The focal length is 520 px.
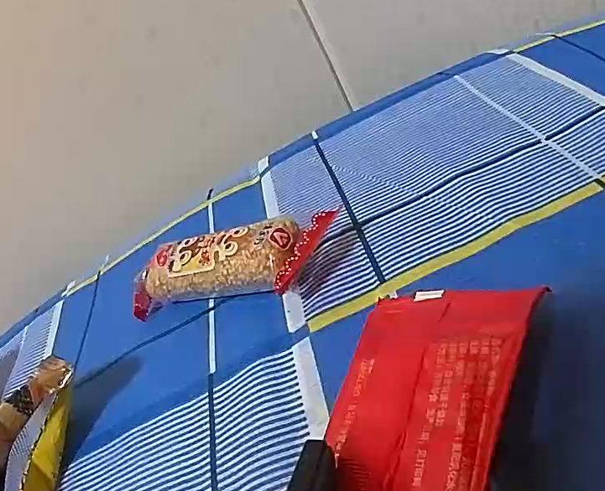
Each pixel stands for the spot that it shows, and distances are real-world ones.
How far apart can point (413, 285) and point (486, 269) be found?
28 mm

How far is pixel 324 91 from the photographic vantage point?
14.99 inches

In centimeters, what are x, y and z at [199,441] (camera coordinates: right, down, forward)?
(-4.0, 7.1, 17.9)

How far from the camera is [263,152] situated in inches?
15.67

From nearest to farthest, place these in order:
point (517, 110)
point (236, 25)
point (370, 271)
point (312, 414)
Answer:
point (312, 414)
point (370, 271)
point (517, 110)
point (236, 25)

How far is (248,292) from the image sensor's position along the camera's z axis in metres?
0.231

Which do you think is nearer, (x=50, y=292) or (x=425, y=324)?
(x=425, y=324)

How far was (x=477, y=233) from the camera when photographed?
0.190m

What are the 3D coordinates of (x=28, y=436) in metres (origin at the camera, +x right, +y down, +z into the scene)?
(-0.127, 0.079, 0.198)

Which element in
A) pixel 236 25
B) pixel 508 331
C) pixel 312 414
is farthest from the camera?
pixel 236 25

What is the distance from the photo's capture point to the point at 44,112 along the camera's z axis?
35.3 centimetres

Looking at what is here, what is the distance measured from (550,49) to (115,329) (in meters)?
0.313

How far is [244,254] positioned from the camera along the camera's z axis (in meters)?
0.216

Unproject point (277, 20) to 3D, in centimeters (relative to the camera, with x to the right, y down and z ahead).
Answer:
(-2.4, -16.3, 35.1)

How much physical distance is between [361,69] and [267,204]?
15.0 cm

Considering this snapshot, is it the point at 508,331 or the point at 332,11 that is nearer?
the point at 508,331

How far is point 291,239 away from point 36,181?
0.275 metres

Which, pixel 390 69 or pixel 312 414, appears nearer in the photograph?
pixel 312 414

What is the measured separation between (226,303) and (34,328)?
0.670 ft

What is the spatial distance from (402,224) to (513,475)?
5.41 inches

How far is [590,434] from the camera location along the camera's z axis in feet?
0.352

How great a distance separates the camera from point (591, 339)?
5.06 inches

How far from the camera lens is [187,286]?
9.30 inches
